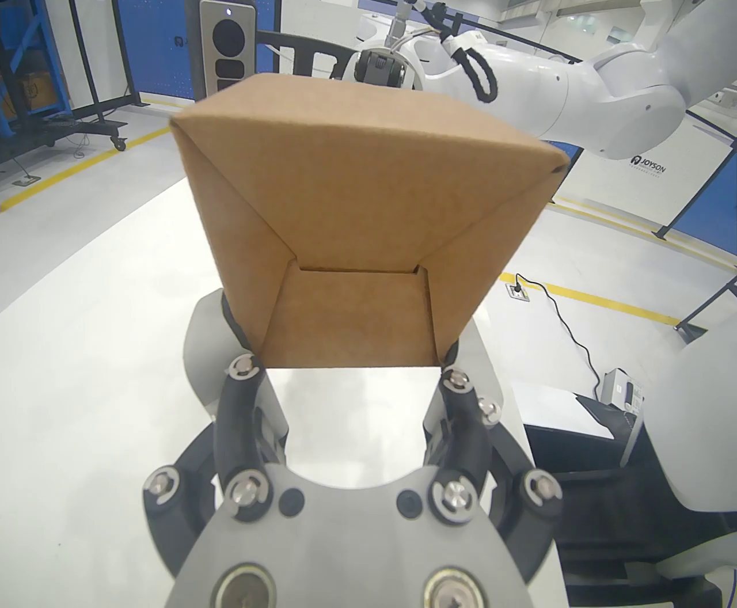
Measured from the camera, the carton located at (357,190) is 6.3 cm away.
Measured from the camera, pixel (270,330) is 9.8 cm away.
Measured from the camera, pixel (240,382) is 8.5 cm away.
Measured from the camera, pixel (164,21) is 214.4 cm away.
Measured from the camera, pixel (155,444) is 21.9 cm away.
